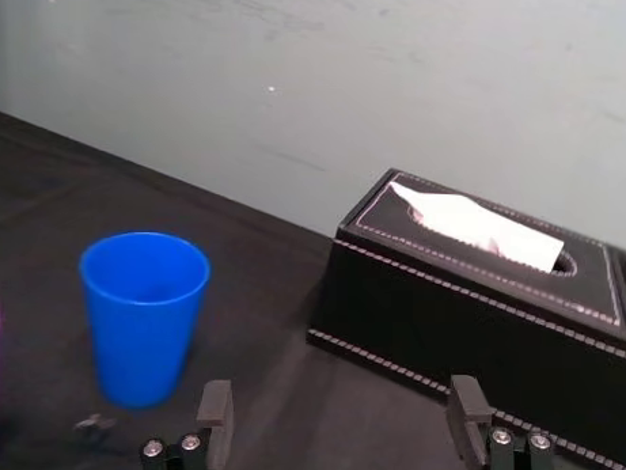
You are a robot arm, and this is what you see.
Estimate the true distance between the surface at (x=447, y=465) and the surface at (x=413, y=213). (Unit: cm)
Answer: ~15.6 centimeters
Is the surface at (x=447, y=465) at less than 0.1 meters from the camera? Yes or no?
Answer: no
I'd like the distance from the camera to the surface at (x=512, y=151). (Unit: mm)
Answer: ~661 millimeters
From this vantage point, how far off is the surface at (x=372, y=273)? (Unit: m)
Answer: ~0.330 meters
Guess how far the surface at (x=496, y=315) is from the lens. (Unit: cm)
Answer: ~31.0 centimeters
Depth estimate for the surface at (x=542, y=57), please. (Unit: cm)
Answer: ~60.7 centimeters
